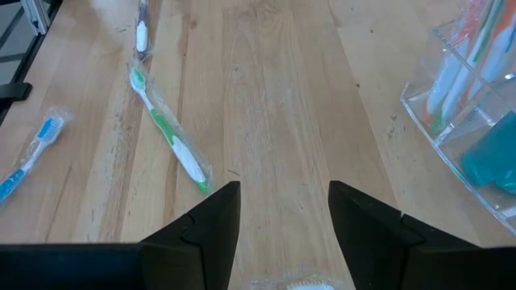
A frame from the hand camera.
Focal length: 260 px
The gripper backs away from the cup at <490, 155> by moving to the left.
Since the cup at <490, 155> won't move, the green toothbrush at <170, 133> must go to the right in the image to meet it.
the green toothbrush at <170, 133> is the destination; in depth from the camera, the cup at <490, 155> goes farther
